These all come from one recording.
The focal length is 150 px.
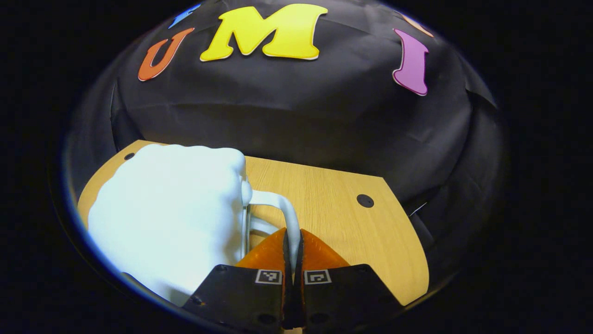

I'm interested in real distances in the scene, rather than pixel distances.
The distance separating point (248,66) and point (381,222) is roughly 0.591 m.
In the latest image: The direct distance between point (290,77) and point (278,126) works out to 0.156 m.
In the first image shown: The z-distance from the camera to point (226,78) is 0.297 m.
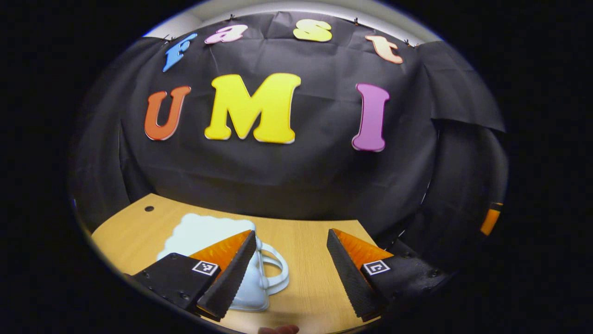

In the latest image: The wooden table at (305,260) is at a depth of 0.423 m.
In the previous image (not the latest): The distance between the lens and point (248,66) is 0.279 m.
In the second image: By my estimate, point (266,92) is 0.434 m from the camera.
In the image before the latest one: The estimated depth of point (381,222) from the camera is 0.328 m.
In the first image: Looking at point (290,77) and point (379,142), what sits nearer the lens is point (290,77).
